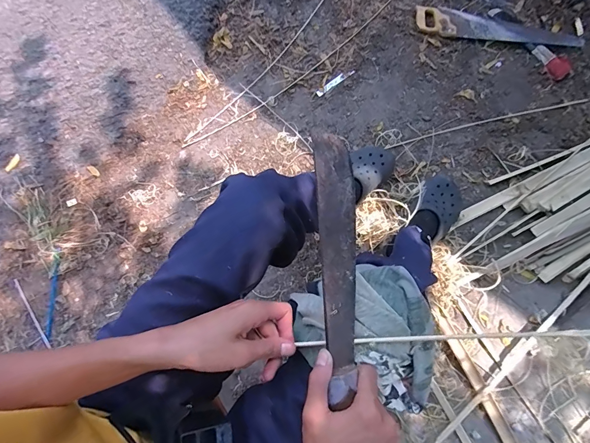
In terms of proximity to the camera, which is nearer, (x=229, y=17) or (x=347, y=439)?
(x=347, y=439)

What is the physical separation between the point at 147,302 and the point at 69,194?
726 mm

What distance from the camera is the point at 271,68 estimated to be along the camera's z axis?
1158 mm

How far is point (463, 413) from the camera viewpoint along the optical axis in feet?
2.491

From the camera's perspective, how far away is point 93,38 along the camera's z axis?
1.124 m

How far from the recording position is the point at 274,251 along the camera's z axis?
18.61 inches

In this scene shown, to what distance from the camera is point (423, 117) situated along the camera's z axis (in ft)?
3.582

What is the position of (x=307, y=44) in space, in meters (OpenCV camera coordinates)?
(0.043, -0.604, 1.186)

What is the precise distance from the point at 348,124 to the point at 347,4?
1.584ft

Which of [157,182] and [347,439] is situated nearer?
[347,439]

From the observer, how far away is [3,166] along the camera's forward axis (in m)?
0.991

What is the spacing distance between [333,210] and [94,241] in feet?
2.719

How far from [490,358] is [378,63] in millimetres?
938

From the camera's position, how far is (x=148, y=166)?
3.415 feet

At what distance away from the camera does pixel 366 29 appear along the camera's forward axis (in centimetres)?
120.3

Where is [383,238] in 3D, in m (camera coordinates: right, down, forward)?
(0.231, 0.044, 0.910)

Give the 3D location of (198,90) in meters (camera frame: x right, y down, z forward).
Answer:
(-0.312, -0.420, 1.118)

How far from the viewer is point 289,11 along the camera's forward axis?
1.223 meters

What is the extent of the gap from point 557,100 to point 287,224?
1.122m

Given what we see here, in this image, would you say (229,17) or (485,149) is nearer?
(485,149)

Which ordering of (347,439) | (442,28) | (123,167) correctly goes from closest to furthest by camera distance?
(347,439) → (123,167) → (442,28)

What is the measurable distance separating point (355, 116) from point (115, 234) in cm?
79.2

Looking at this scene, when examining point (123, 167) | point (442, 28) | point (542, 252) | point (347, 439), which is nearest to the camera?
point (347, 439)
